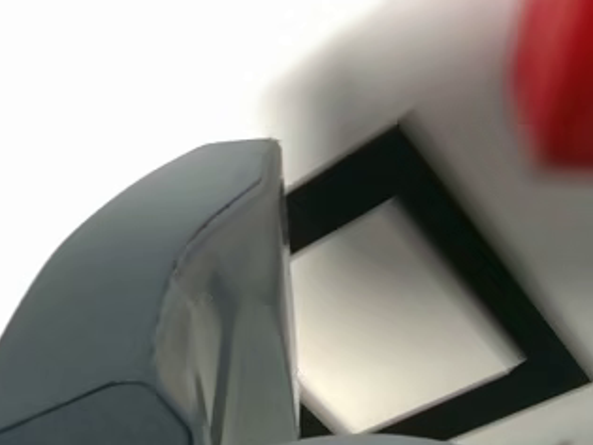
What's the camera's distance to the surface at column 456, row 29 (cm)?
16.7 cm
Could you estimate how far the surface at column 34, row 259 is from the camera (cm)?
21.5 cm
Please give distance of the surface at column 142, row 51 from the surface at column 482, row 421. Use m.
0.154 m
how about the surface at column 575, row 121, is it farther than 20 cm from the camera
no
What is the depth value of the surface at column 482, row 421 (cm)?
23.6 cm
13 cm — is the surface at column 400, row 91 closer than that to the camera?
no
